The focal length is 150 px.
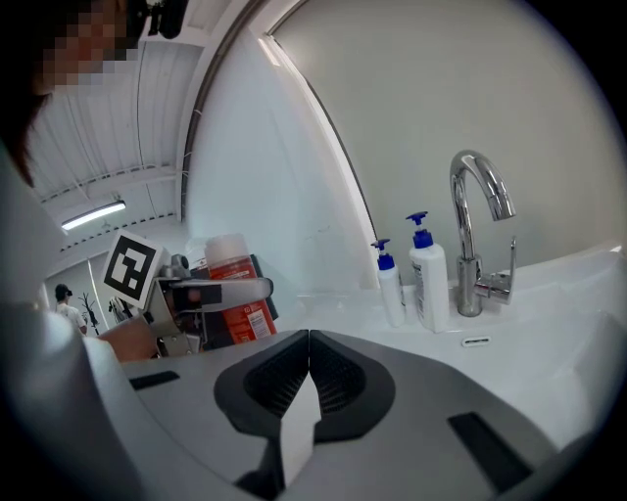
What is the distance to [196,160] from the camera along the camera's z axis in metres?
1.23

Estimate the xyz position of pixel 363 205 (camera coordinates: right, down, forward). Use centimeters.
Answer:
(17.4, -16.1, 48.0)

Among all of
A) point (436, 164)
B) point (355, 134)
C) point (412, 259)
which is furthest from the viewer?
point (355, 134)

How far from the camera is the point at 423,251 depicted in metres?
0.20

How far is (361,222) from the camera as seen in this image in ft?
1.54

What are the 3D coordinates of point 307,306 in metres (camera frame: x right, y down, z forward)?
(-0.021, 0.188, 0.494)

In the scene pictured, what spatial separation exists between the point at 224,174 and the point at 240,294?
94.0cm

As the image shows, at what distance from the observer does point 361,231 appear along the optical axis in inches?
18.28

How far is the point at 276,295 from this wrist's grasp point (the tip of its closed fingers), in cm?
63.9

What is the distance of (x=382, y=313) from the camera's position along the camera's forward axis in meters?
0.31

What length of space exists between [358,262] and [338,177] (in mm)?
271

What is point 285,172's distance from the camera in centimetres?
45.9

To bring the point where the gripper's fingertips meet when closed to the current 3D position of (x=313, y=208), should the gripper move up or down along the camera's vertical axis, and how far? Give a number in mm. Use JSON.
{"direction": "up", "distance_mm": 183}

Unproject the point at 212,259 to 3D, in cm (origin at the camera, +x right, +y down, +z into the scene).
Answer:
(-12.8, 0.9, 16.7)

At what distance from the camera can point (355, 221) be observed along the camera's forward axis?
447 millimetres

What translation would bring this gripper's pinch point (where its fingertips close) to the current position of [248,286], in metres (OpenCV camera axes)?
(-0.062, -0.017, 0.041)

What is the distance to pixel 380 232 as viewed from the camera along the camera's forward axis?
46.7cm

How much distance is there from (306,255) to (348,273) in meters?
0.16

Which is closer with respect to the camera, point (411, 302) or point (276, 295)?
point (411, 302)

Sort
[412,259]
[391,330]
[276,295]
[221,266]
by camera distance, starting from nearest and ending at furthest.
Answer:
[221,266]
[412,259]
[391,330]
[276,295]

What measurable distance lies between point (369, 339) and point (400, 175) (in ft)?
1.48

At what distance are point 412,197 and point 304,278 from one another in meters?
0.45

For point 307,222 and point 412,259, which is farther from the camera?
point 307,222

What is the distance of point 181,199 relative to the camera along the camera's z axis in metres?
2.17

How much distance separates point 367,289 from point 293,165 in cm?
44.8

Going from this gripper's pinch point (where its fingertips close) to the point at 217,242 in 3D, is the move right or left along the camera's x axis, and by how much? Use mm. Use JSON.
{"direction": "left", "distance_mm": 115}

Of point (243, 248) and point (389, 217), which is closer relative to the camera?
point (243, 248)
